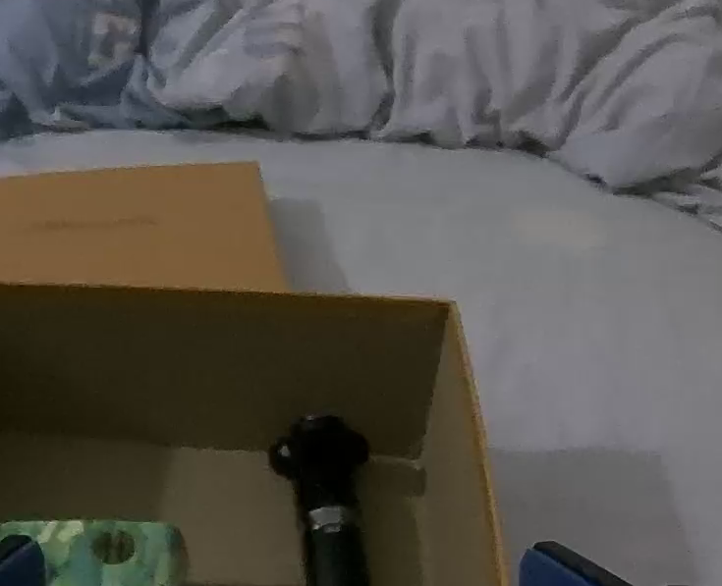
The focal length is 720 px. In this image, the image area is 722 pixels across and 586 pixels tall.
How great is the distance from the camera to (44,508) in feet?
1.14

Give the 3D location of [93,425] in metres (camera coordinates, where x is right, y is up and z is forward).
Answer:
(-0.148, -0.072, 0.387)

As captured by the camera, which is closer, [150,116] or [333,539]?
[333,539]

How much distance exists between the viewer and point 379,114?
0.89 metres

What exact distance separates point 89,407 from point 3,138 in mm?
612

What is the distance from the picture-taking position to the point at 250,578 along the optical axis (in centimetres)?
33.0

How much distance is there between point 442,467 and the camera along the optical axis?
343mm

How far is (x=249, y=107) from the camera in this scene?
2.733 feet

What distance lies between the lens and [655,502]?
39.8 centimetres

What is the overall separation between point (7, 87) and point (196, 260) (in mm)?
530

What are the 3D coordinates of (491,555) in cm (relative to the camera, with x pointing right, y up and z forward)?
(4.5, -8.7, 23.5)

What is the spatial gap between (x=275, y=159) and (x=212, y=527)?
0.52m

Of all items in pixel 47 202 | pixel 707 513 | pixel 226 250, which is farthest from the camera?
pixel 47 202

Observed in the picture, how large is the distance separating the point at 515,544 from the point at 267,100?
0.62 metres

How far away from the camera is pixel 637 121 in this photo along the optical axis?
816 mm

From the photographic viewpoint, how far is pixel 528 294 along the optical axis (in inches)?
23.31

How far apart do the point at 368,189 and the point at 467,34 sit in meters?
0.29

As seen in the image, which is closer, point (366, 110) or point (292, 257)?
point (292, 257)

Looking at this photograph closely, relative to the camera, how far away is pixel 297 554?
344 mm

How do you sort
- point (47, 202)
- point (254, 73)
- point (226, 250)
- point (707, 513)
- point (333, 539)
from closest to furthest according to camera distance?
point (333, 539) → point (707, 513) → point (226, 250) → point (47, 202) → point (254, 73)

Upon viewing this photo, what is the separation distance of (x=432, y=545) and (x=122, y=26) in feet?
2.69

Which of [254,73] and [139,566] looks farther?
[254,73]

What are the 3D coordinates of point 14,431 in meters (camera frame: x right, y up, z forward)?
(-0.200, -0.078, 0.389)
